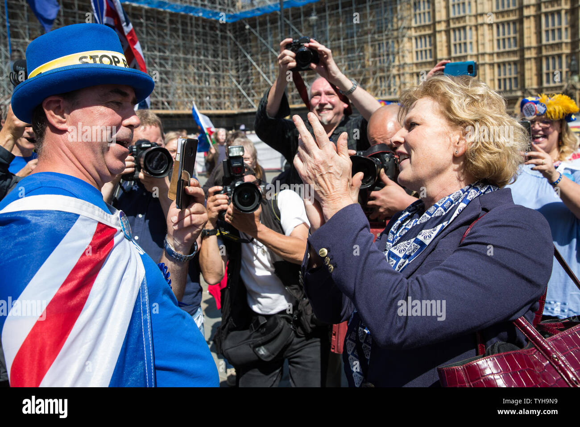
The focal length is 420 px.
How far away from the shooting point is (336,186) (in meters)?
1.26

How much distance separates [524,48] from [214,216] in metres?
30.7

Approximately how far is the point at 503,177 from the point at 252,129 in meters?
29.1

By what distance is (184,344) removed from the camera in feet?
4.21

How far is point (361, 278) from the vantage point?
115 cm

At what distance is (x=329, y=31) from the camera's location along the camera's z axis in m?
32.1

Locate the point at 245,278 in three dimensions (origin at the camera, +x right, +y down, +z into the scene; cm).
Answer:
(-26, 39, 247)

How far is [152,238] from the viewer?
2.45 m

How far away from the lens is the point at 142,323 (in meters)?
1.12

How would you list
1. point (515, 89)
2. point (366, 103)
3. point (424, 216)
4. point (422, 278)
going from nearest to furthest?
point (422, 278) → point (424, 216) → point (366, 103) → point (515, 89)

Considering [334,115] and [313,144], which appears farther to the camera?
[334,115]

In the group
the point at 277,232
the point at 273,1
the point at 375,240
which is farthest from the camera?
the point at 273,1

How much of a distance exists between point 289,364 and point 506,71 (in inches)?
1213

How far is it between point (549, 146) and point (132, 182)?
283 cm

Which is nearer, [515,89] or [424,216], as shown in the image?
[424,216]

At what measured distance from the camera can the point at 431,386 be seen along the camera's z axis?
1178 mm

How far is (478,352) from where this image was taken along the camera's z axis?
3.74 feet

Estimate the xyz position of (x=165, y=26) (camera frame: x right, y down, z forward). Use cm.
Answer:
(-940, -1408, 3139)

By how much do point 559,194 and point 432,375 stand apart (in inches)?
69.1

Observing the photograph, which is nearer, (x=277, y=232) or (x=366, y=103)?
(x=277, y=232)

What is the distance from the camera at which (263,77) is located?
111 ft

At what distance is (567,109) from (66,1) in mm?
31552

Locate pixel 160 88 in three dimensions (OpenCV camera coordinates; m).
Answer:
(-9.43, -9.11, 30.30)
